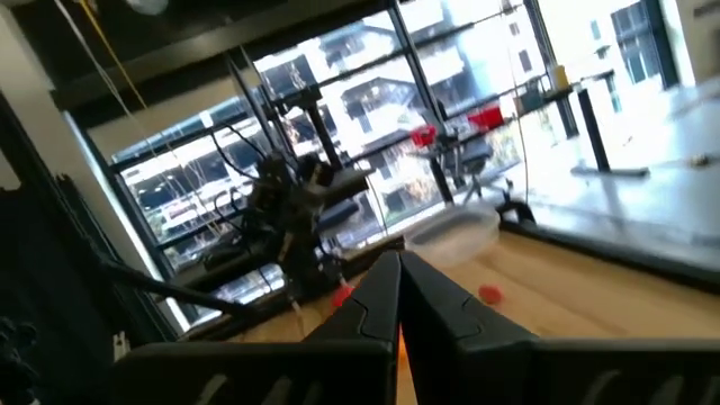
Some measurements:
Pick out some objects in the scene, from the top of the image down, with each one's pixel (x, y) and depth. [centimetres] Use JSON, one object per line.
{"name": "red box", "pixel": [489, 118], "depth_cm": 268.0}
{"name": "red box", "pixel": [424, 136], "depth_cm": 301.0}
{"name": "black metal stand", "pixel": [603, 168], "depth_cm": 320.1}
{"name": "black metal stand", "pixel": [435, 168], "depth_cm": 304.1}
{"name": "clear plastic container", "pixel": [452, 236], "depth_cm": 76.3}
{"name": "red round object", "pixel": [492, 295], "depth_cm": 48.5}

